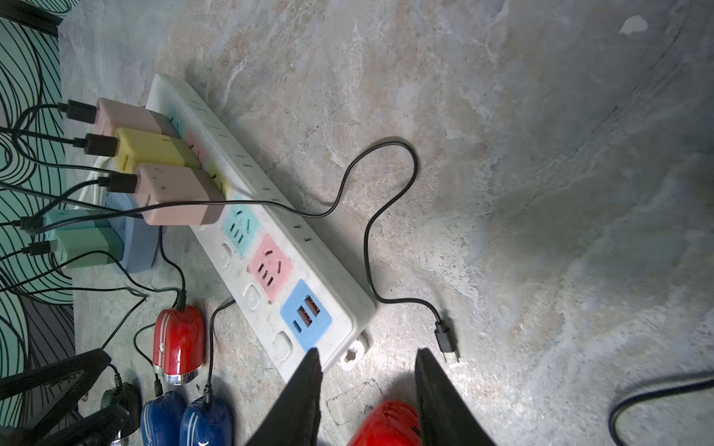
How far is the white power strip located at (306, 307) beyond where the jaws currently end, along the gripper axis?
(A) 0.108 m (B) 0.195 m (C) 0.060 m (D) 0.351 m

C

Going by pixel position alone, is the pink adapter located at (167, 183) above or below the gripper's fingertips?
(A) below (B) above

B

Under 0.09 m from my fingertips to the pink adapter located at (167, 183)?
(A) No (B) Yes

A

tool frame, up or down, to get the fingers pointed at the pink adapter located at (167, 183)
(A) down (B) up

B

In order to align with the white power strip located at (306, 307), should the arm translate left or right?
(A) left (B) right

A

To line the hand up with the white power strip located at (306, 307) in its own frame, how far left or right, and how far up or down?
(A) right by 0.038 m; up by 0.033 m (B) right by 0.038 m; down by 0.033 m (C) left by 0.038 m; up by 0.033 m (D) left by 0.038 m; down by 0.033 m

D

